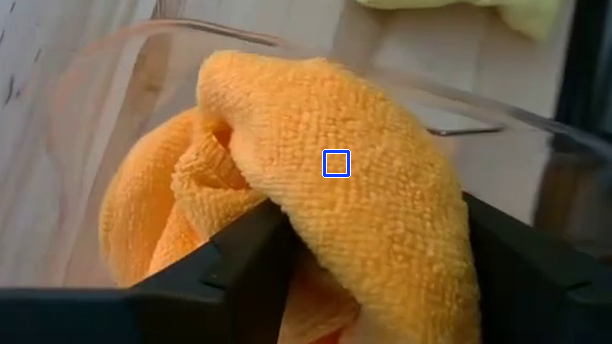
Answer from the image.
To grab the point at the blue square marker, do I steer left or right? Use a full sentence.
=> Relative to the gripper, the point at the blue square marker is on the left.
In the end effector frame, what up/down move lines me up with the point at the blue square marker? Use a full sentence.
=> In end-effector coordinates, the vertical delta from the gripper's pointing axis to the point at the blue square marker is 22 millimetres up.
